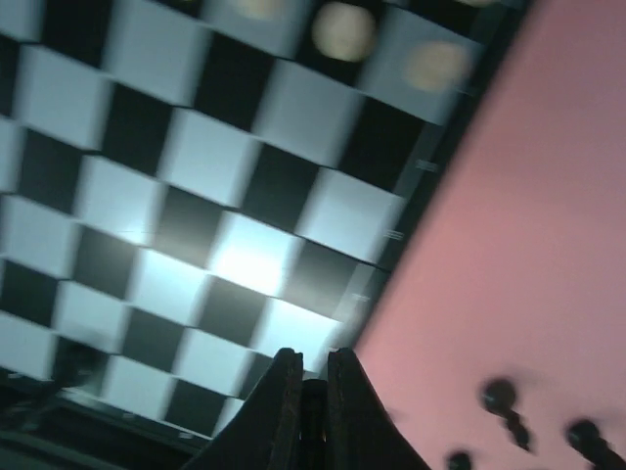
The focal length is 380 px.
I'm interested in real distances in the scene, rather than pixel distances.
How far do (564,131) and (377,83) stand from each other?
8.3 centimetres

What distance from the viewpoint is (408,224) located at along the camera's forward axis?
16.3cm

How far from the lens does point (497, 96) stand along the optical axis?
154 millimetres

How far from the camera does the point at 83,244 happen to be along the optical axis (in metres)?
0.174

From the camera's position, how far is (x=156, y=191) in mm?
164

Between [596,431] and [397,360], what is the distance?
11.5 cm

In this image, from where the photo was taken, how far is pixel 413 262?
180mm

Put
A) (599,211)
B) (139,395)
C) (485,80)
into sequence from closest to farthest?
(485,80) → (599,211) → (139,395)

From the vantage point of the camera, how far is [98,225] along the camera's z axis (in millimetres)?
170

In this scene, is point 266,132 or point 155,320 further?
point 155,320

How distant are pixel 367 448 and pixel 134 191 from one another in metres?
0.149

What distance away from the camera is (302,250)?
0.169m

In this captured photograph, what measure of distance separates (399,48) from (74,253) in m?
0.165

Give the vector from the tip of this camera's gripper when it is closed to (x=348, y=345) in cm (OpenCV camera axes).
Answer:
(1.6, 1.9, 8.9)

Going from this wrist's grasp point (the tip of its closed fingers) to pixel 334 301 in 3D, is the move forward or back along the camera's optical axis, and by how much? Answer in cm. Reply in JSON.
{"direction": "forward", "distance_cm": 8.1}

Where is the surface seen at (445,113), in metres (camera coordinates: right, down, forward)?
(0.051, -0.047, 0.148)

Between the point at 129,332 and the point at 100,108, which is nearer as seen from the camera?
the point at 100,108

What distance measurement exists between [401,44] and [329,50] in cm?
2.7

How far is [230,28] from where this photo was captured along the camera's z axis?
0.142 metres

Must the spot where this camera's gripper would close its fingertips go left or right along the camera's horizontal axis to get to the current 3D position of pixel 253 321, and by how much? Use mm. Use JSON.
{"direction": "left", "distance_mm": 29}

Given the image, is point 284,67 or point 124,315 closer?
point 284,67

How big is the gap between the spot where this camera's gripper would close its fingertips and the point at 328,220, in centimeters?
8.0

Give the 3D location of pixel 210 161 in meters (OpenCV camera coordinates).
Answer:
(-0.043, -0.030, 0.159)

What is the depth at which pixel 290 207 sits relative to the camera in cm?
16.3

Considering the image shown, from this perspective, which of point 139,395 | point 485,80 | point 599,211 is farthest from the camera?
point 139,395

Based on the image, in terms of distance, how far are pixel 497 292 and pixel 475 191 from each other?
0.052m

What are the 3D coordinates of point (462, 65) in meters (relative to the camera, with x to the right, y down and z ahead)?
(0.056, -0.063, 0.142)
